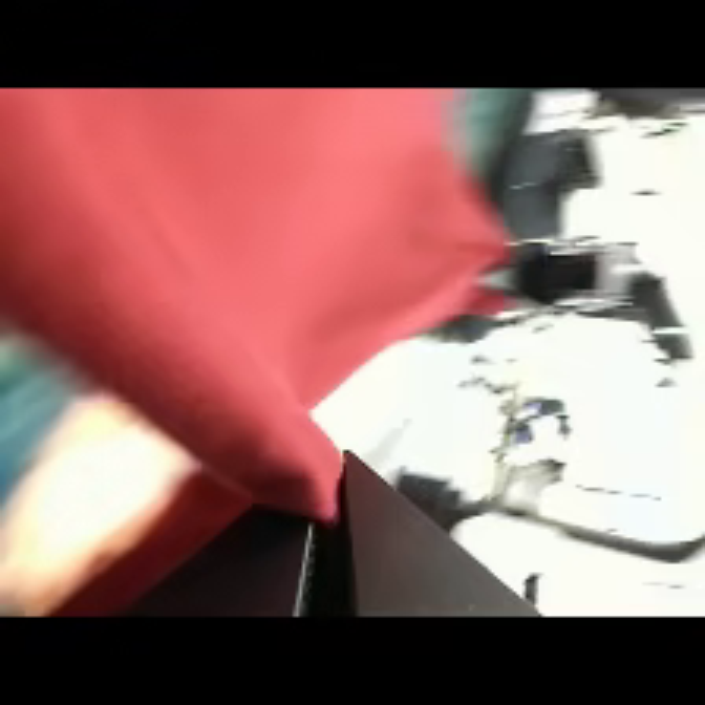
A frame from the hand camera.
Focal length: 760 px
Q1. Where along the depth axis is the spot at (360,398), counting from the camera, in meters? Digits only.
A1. 0.81

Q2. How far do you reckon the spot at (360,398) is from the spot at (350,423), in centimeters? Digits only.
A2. 3

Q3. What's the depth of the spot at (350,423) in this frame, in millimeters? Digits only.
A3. 793

